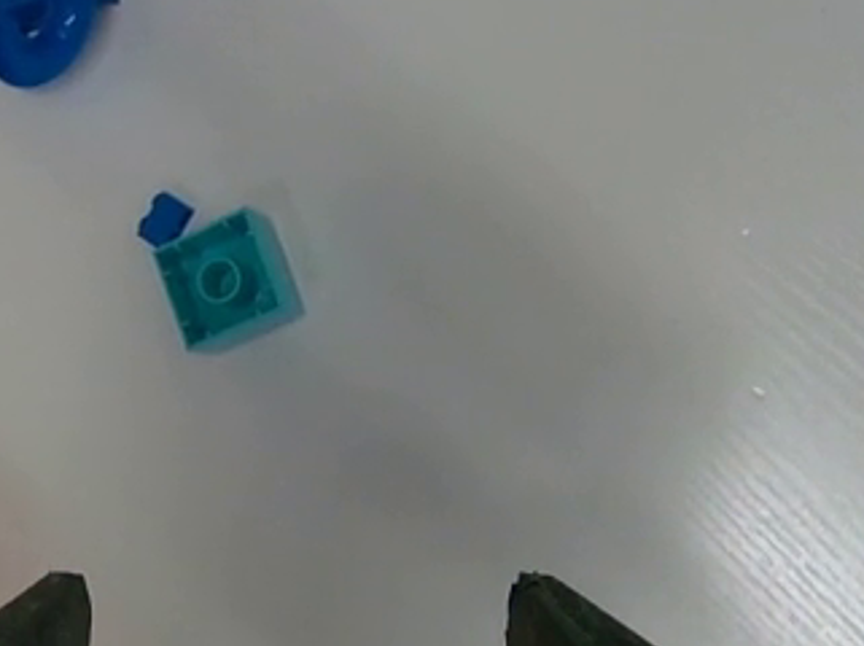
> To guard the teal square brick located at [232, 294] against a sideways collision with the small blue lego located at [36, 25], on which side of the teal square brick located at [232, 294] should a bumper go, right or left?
left
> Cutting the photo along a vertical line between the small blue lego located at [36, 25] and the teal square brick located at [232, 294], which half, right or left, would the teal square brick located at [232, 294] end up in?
right
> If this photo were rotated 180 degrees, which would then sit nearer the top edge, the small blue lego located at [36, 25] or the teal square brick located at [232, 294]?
the teal square brick
